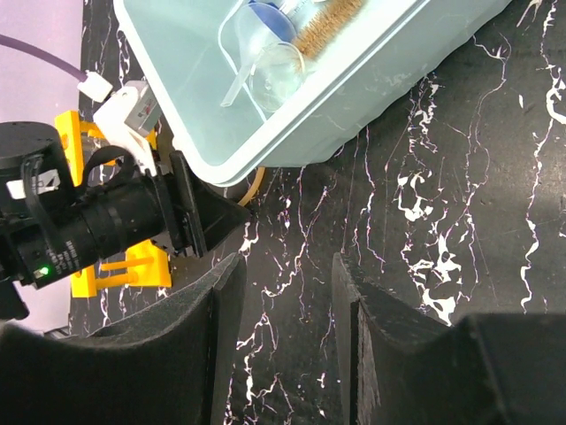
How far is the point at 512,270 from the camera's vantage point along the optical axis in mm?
283

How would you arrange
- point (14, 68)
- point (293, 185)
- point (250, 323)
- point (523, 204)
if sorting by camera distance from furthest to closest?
point (14, 68) > point (250, 323) > point (293, 185) > point (523, 204)

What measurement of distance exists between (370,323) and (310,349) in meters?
0.340

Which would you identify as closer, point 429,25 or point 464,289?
point 429,25

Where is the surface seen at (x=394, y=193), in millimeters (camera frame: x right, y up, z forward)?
(100, 17, 337)

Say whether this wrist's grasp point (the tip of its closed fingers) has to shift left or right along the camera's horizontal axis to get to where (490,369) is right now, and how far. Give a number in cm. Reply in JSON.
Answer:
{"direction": "right", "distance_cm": 1.6}

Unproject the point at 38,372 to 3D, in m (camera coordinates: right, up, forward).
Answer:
(-0.025, -0.016, 0.040)

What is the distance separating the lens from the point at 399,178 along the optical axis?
335 mm

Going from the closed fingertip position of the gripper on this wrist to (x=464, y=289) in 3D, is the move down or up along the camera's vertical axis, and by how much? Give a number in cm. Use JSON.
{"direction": "down", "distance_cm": 4.4}

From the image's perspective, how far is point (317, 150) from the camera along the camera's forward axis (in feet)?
1.069

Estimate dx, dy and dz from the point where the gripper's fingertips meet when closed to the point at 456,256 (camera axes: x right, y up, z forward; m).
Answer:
(0.142, -0.017, 0.158)

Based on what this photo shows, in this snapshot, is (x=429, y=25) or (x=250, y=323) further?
(x=250, y=323)

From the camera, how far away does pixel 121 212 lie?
1.067ft

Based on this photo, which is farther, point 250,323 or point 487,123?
point 250,323

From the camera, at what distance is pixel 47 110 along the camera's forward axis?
666 millimetres

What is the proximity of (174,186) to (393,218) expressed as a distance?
7.78 inches

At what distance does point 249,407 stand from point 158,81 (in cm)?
36.5

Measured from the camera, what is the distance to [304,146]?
295 mm

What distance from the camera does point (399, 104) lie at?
0.333 metres

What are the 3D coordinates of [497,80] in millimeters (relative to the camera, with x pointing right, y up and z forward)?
(167, 103, 287)

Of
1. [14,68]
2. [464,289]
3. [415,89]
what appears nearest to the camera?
[464,289]

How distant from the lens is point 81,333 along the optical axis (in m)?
0.669

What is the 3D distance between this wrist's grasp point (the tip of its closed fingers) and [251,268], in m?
0.295

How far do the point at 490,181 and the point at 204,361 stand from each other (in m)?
0.278

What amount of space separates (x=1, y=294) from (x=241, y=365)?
264 millimetres

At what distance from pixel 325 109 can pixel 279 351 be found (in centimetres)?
27.9

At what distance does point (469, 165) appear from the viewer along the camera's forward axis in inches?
11.81
